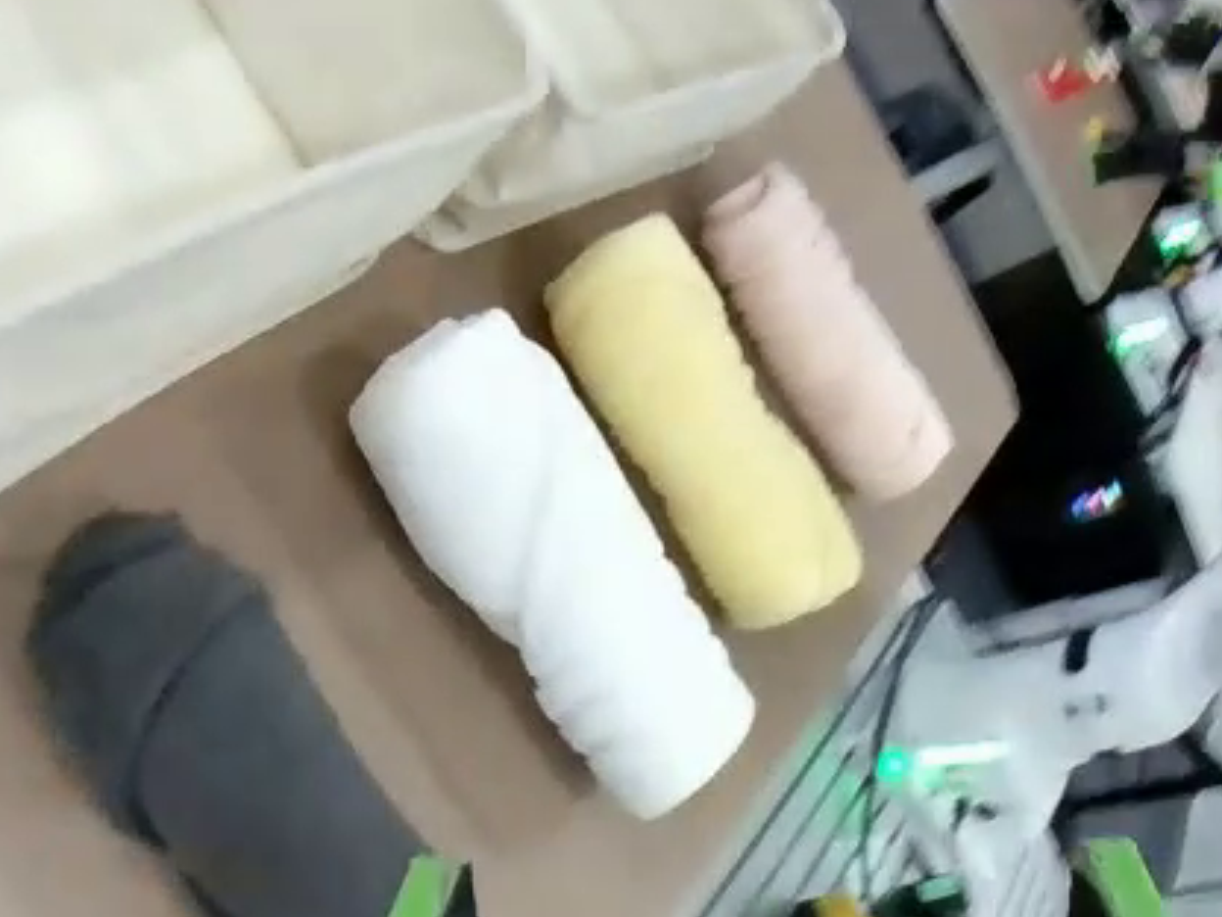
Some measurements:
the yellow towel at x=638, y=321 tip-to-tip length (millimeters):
207
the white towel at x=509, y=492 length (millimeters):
207
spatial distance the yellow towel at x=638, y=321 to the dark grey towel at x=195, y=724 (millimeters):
285
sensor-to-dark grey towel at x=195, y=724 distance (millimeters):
271
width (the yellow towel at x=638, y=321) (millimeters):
66
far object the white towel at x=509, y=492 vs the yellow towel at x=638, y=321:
yellow towel
